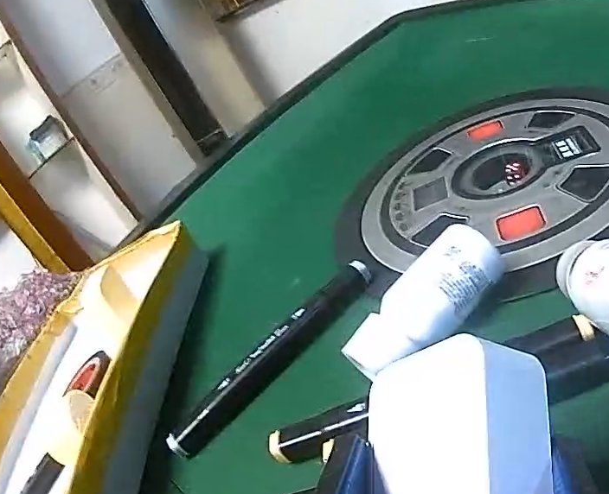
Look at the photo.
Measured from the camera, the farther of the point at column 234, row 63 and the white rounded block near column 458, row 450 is the point at column 234, row 63.
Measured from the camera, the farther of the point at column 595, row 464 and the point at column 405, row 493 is the point at column 595, row 464.
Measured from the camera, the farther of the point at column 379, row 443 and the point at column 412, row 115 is the point at column 412, row 115.
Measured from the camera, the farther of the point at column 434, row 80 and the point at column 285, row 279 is the point at column 434, row 80.
